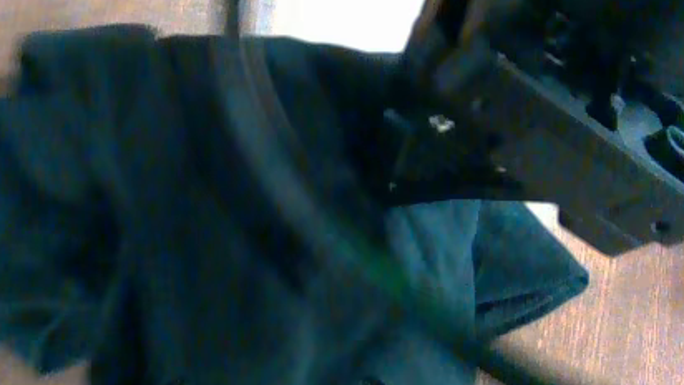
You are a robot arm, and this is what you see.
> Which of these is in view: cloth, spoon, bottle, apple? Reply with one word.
Cloth
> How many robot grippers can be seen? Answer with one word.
One
> Are the camera and the spot at (356, 327) less than 9 cm apart? Yes or no?
no
> Depth check: which is nearer the camera, the spot at (659, 224) or the spot at (219, 196)?
the spot at (659, 224)
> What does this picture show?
A blurry close-up of dark bluish cloth lying on a wood-look surface, with a black robot gripper reaching in from the upper right.
